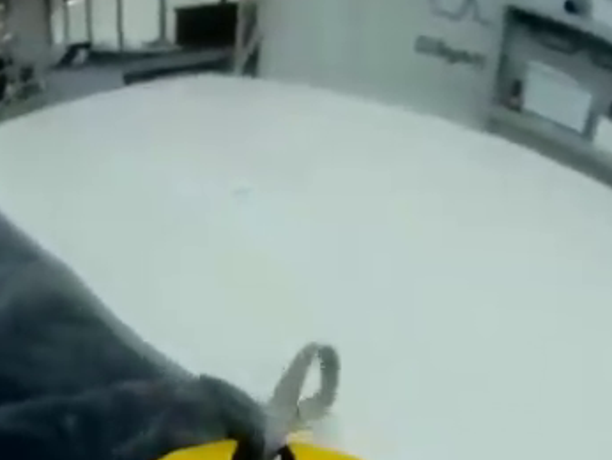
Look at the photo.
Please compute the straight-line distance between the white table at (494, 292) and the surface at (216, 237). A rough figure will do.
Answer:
Looks like 0.19 meters.
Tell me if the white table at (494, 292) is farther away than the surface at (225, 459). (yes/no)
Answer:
Yes
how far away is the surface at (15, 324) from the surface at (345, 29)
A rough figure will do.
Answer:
My estimate is 2.60 meters.
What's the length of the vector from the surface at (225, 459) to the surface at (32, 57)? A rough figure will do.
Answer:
5.68 meters
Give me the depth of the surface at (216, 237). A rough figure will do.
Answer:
That's 0.25 meters.
